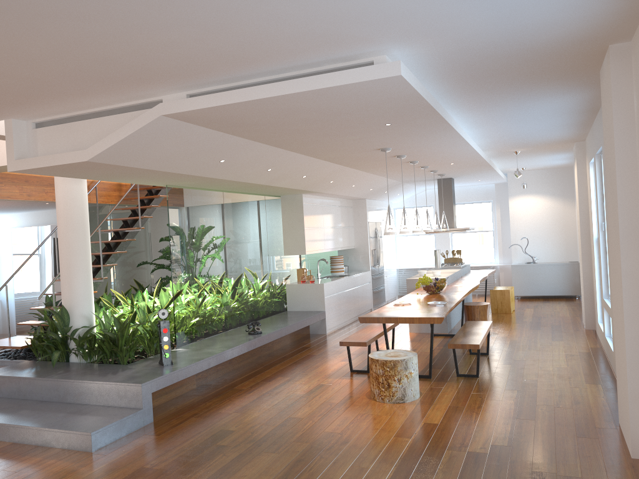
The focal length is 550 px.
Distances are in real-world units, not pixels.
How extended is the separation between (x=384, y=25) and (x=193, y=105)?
1573 millimetres

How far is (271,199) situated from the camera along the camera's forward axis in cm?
880

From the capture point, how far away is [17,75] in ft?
11.5

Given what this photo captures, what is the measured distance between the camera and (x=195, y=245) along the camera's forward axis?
22.4 feet

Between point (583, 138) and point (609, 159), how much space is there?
162 inches

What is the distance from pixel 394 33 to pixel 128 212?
7.14 meters

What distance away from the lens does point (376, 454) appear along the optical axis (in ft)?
12.9

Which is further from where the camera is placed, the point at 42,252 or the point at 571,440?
the point at 42,252

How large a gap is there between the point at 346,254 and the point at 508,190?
12.7 ft

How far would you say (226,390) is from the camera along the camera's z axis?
586 cm

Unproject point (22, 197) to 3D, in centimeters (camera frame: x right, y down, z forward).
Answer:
(-391, -55, 727)

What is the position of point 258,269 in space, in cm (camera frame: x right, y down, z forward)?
(-91, 44, 829)

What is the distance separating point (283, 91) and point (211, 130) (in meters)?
1.23

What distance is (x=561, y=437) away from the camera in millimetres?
4043

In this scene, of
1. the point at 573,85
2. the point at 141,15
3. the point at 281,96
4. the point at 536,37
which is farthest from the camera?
the point at 573,85

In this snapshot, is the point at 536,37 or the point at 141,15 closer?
the point at 141,15

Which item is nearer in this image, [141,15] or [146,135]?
[141,15]

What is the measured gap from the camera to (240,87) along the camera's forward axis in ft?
13.1

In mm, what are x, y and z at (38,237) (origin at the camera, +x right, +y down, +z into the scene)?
(-5275, -29, 10385)

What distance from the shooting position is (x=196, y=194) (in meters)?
6.91

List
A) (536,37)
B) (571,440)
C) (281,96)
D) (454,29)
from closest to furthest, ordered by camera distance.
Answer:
(454,29) < (536,37) < (281,96) < (571,440)

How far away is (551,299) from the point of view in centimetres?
1138

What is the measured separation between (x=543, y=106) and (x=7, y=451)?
18.5ft
